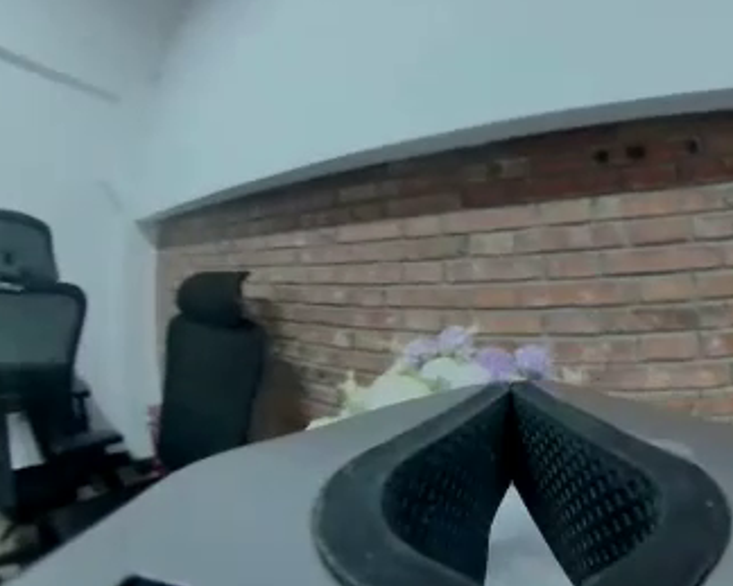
**How far from the spot at pixel x=268, y=259 is the spot at pixel x=593, y=356 in mm? Answer in JSON.**
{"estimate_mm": 1072}

**What distance separates the spot at pixel x=630, y=55 from the camera in mm? Answer in JSON.**
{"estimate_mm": 379}

**What's the distance from my viewpoint to the spot at pixel x=487, y=304 in mm? Answer in JSON.**
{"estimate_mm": 738}

**Not the pixel distance, the real one: how far is the spot at pixel x=480, y=218 from the spot at pixel x=630, y=55 in mm? Answer in JSON.**
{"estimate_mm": 470}

**In the actual world, the spot at pixel x=322, y=48 is how far from the spot at pixel x=385, y=105 in mm? Answer in JSON.**
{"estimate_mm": 377}

**I wonder if the spot at pixel x=480, y=218 is further away from the camera than the spot at pixel x=593, y=356. Answer in JSON.**
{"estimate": true}

**Which sits further from the lens, the spot at pixel x=322, y=48 or the spot at pixel x=268, y=259? Answer in JSON.**
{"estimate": "spot at pixel x=268, y=259"}

